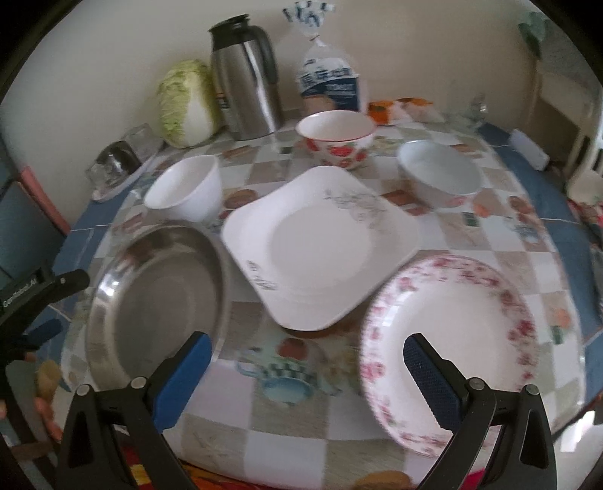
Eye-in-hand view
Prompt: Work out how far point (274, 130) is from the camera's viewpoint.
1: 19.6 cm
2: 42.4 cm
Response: 2

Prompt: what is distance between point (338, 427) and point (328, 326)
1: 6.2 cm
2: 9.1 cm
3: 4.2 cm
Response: 2

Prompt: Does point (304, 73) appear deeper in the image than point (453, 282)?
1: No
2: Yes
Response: 2

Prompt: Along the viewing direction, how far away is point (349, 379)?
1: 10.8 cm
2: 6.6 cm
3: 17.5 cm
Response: 3

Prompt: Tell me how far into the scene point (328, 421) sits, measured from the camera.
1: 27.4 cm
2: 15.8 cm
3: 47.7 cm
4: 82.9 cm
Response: 2

